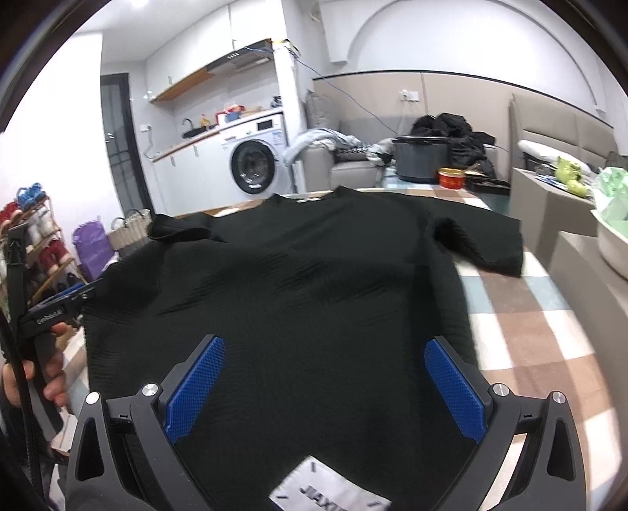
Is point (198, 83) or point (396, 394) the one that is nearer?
point (396, 394)

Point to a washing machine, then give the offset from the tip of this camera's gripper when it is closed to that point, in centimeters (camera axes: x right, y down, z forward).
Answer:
(255, 165), offset (-65.1, -104.7, 198.1)

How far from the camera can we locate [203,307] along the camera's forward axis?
0.264m

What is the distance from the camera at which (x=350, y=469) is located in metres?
0.107

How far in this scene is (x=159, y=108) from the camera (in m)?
2.196

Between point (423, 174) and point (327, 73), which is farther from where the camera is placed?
point (327, 73)

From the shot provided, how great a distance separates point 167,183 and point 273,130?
178.0cm

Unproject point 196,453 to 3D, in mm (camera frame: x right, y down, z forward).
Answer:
(-89, 130, 115)

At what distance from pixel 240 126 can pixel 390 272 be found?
228.1cm

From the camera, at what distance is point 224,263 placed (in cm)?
29.6

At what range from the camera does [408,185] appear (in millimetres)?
1006

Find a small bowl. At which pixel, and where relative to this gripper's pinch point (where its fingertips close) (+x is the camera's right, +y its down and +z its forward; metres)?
[451,177], offset (0.560, -0.438, 0.750)

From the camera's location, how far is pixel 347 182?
1707 millimetres

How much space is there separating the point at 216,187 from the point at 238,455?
9.012 ft

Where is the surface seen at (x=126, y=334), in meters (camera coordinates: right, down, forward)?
(-0.253, 0.082, 0.223)

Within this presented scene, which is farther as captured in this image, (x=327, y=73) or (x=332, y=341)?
(x=327, y=73)

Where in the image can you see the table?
(550, 315)

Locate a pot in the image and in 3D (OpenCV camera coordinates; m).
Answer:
(420, 159), at (0.457, -0.515, 0.972)

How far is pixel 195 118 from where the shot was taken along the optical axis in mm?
2469

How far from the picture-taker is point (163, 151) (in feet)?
8.263

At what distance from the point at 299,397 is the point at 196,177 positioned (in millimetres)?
2933

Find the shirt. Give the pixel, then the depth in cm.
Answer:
(298,299), 25.4 cm
